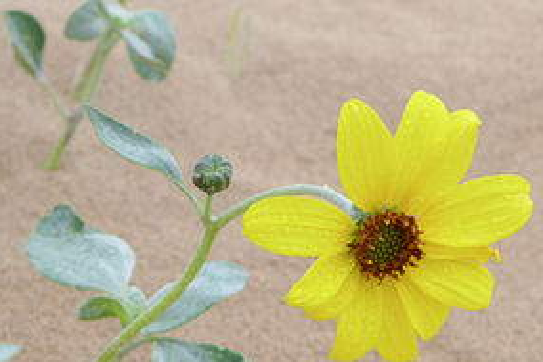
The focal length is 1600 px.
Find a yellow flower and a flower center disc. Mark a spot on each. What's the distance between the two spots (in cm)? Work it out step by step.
Yellow flower: pixel (396, 230), depth ~ 33.6 cm
Flower center disc: pixel (387, 244), depth ~ 33.8 cm
Difference across the image ~ 0.3 cm
Depth difference = 33.8 - 33.6 = 0.2 cm
Straight-line distance = sqrt(difference across the image**2 + depth difference**2) = sqrt(0.3**2 + 0.2**2) = 0.4 cm
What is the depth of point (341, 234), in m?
0.34
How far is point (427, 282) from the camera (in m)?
0.34
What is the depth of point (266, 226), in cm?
33.3
